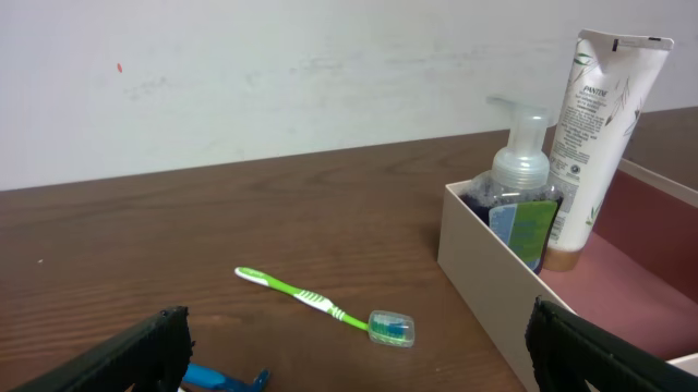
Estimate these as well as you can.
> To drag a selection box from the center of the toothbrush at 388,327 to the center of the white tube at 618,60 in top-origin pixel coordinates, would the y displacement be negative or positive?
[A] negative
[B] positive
A
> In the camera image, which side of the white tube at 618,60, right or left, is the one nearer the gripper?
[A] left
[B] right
A
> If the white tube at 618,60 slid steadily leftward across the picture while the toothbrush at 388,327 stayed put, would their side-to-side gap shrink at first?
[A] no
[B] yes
B
